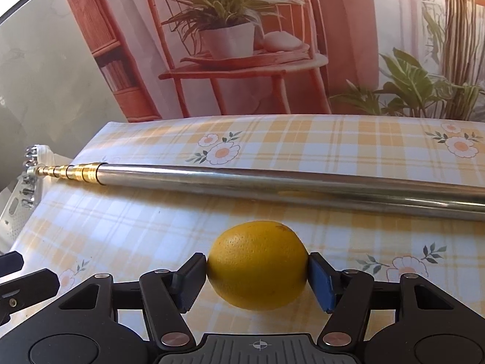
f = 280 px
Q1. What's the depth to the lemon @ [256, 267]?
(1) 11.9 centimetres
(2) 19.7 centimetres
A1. 1

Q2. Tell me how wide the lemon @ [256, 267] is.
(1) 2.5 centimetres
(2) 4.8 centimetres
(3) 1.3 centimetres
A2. 2

